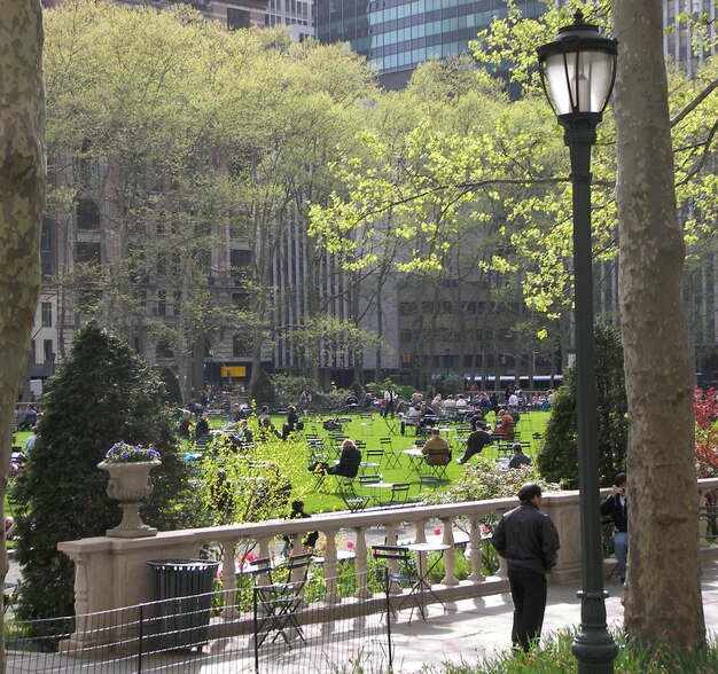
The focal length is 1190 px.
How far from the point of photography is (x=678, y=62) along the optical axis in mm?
78000

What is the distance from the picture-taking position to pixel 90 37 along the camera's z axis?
54.0 meters

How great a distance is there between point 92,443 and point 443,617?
429 centimetres

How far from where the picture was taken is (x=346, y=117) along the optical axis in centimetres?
6538

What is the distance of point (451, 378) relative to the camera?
77.6 m

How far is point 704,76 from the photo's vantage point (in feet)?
70.7

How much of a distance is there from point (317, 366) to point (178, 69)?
2537 cm

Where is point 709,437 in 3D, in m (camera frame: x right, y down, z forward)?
(6.39, 1.83, 21.77)

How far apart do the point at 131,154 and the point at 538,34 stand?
3754cm

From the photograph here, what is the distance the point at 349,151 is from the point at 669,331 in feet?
190

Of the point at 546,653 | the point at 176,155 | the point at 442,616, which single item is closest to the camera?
the point at 546,653

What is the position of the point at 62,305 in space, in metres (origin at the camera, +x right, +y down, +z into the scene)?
(-14.82, -1.58, 59.69)

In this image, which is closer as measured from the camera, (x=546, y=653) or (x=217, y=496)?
(x=546, y=653)

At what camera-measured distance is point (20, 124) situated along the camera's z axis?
452 cm

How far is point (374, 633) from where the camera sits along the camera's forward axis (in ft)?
39.0

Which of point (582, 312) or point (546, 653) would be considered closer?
point (582, 312)

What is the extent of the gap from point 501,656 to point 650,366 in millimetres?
2806

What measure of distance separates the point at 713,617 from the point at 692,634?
3.22 m

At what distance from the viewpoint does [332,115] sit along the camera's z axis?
6412cm

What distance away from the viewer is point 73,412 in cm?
1309

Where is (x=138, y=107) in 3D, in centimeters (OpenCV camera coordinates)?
(-1010, -1052, 5462)

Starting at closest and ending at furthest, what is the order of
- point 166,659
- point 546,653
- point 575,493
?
point 546,653
point 166,659
point 575,493

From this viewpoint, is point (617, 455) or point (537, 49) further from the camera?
point (617, 455)
